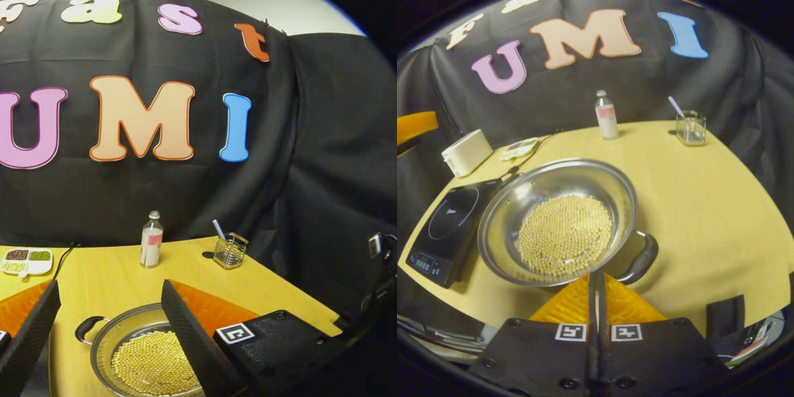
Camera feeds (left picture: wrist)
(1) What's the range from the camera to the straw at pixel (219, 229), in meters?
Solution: 0.671 m.
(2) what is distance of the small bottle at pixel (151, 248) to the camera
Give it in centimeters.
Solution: 57.6 cm.
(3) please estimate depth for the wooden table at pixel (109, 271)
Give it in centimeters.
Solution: 52.0 cm.
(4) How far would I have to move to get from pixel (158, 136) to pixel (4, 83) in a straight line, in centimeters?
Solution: 57.5 cm.
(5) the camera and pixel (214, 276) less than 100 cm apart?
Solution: Yes.
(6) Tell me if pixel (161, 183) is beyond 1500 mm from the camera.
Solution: No.
